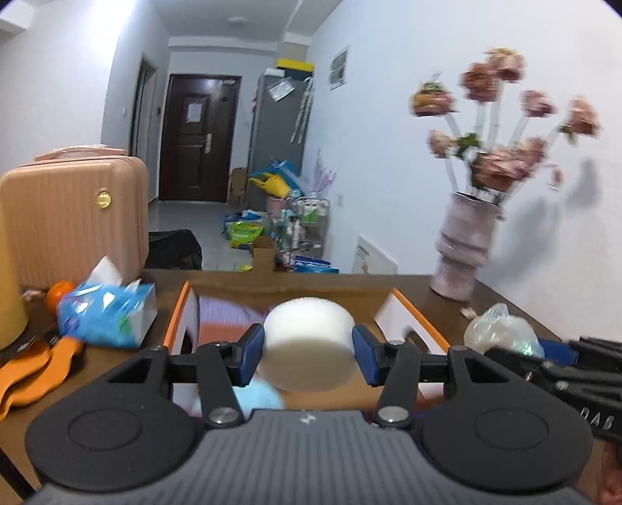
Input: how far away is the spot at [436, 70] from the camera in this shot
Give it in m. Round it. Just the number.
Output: 0.9
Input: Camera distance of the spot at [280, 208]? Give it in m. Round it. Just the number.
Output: 2.5
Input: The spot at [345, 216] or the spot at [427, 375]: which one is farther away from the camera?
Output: spot at [345, 216]
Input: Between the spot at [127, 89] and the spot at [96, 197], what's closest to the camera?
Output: spot at [96, 197]
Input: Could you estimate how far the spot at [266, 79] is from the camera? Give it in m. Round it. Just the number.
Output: 2.5
